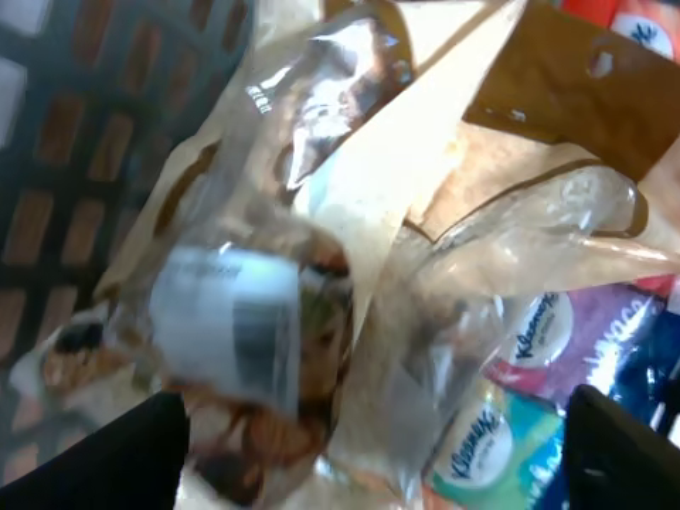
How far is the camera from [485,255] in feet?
0.495

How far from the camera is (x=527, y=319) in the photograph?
17.0cm

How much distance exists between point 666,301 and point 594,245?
43mm

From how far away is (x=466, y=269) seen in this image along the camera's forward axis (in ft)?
0.498

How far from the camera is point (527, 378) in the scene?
173 mm

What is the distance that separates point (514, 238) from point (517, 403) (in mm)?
68

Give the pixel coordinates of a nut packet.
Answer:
(244, 319)

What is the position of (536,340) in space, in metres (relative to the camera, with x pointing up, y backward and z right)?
(-0.032, -0.171, 0.074)

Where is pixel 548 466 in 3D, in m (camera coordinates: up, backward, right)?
(-0.080, -0.172, 0.079)

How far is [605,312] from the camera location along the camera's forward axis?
0.167 metres

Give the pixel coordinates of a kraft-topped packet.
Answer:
(570, 156)

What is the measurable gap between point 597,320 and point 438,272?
0.220ft

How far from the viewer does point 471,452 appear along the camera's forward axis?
0.178 meters

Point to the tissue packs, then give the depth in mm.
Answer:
[520,354], 173 mm

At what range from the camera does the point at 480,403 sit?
0.177m

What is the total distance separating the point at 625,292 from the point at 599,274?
1.8 cm

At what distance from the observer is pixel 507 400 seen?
0.575 feet
